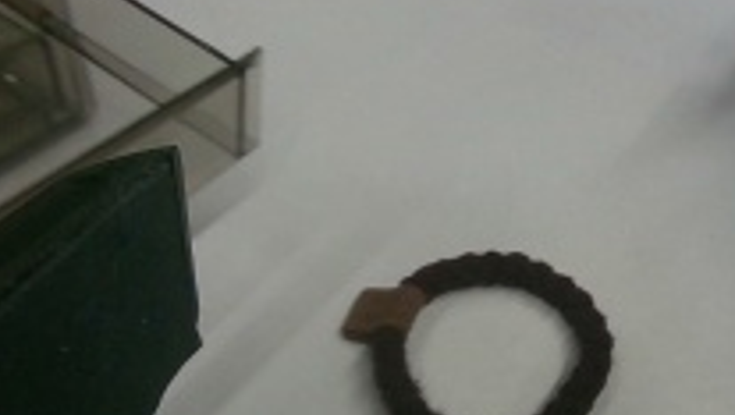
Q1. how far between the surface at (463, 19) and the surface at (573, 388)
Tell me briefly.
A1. Roughly 16.2 centimetres.

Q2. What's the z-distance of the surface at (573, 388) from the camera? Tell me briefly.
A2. Roughly 18.2 centimetres from the viewpoint.

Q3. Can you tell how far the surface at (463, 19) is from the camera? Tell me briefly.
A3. Approximately 29.4 centimetres.

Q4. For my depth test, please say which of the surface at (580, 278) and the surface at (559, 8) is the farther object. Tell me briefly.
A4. The surface at (559, 8), it's more distant.

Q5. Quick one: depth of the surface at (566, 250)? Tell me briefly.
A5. Around 21.9 centimetres.

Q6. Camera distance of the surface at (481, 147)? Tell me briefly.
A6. Approximately 24.5 centimetres.

